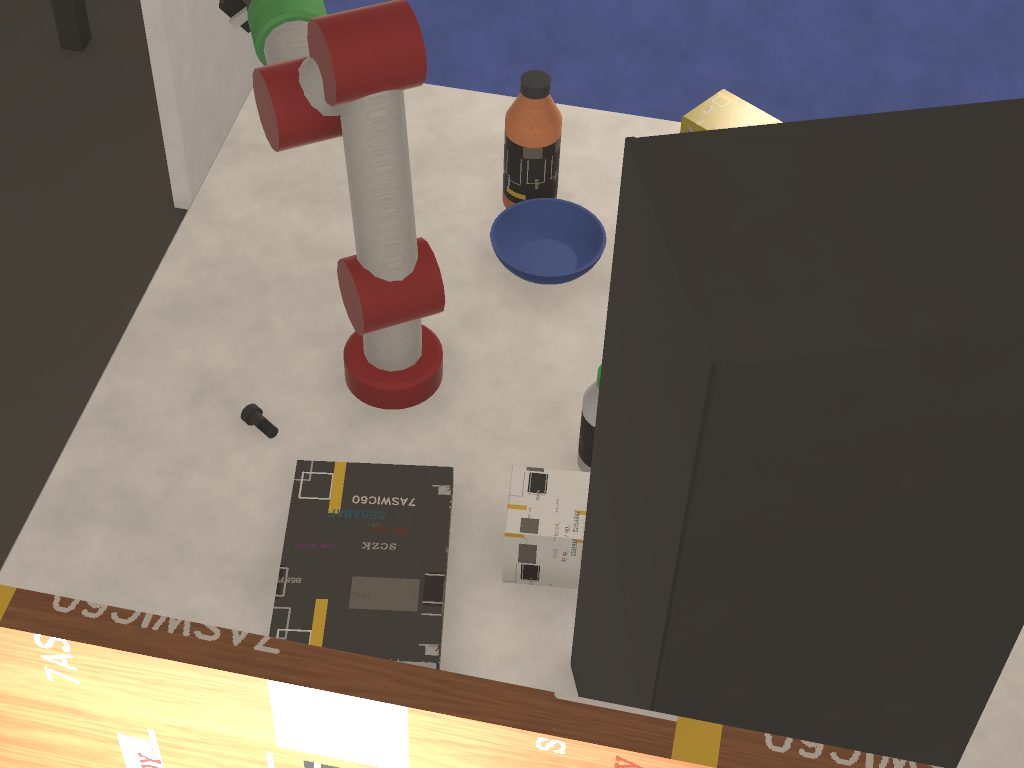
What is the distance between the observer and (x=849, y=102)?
1.951 meters

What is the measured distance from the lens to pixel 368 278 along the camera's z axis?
1.374 metres

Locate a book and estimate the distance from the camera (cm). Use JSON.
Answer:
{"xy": [366, 560], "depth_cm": 132.9}

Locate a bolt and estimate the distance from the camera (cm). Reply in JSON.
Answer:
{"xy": [258, 420], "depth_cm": 143.8}

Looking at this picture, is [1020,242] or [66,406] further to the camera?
[66,406]

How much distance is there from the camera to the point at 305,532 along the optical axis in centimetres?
134.6

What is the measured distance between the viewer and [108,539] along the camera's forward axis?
4.467 feet

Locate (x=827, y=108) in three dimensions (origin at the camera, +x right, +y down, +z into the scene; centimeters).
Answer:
(38.7, -33.8, 196.4)

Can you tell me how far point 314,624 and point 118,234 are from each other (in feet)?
5.673

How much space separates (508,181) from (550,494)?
43.5 centimetres

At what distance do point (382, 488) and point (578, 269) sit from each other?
318 mm

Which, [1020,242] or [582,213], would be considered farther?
[582,213]

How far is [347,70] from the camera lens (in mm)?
1235

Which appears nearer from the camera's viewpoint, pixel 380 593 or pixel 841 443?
pixel 841 443

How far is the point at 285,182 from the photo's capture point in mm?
1681

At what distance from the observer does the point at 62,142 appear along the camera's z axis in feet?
9.934

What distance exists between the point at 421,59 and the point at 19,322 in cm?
164.4

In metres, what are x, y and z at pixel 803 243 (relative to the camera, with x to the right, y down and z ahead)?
(0.153, -0.074, 0.840)

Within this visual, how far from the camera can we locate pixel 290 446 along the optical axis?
1.437 metres
